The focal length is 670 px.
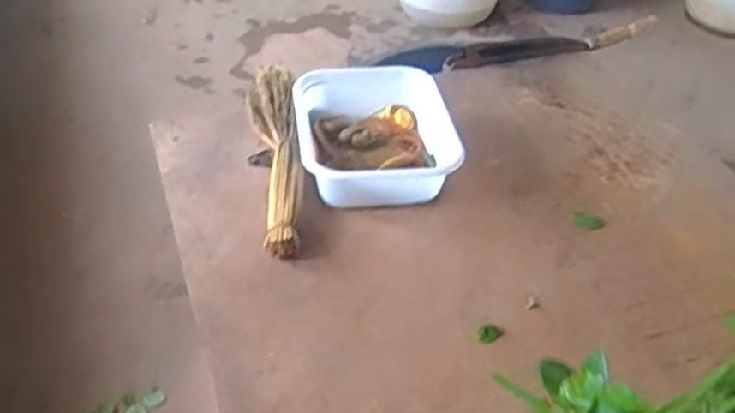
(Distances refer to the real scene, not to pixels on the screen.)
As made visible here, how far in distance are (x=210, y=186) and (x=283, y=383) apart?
0.384 metres

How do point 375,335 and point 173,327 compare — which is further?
point 173,327

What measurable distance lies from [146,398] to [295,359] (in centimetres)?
89.0

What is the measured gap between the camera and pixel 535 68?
1329 millimetres

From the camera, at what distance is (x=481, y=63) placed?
4.364 ft

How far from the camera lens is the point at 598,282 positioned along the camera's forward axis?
0.924 meters

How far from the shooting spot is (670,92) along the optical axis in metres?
2.538

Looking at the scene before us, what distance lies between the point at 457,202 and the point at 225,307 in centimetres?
38.9

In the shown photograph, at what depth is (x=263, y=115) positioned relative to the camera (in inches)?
44.78

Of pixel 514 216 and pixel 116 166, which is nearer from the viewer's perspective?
pixel 514 216

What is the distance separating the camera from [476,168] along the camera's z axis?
1.092 m

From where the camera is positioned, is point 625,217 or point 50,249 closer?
point 625,217

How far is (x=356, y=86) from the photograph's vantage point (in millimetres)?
1158

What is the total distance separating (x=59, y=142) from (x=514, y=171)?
6.033 ft

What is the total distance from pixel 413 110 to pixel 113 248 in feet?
3.957

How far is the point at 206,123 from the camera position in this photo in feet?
3.811

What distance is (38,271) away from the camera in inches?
74.97

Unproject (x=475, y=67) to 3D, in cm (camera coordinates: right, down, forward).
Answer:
(21.3, -27.4, 132.9)

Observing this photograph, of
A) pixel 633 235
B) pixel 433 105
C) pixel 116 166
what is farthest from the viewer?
pixel 116 166

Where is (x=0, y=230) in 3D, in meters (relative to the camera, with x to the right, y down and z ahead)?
(-1.110, 0.071, 2.004)

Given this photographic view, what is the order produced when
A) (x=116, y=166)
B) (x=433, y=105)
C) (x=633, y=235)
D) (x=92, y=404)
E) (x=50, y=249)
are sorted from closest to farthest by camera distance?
1. (x=633, y=235)
2. (x=433, y=105)
3. (x=92, y=404)
4. (x=50, y=249)
5. (x=116, y=166)

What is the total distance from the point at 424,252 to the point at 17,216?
1613 millimetres

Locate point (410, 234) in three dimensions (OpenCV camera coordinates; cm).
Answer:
(6.3, 4.1, 98.5)
